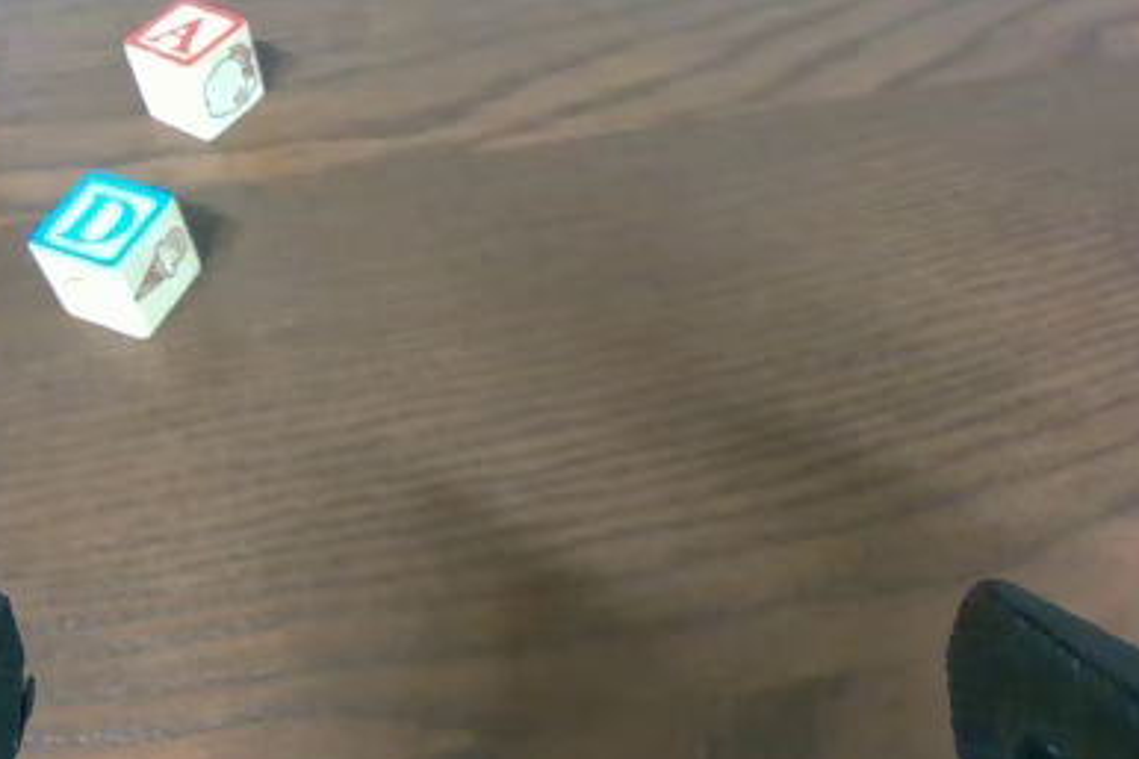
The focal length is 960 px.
### Could you tell me the width of the cube at 110,243?
A: 3.9 cm
B: 41.6 cm
C: 19.0 cm
D: 8.7 cm
A

### Estimate the camera's range to the cube at 110,243.
A: 25.3 cm
B: 48.0 cm
A

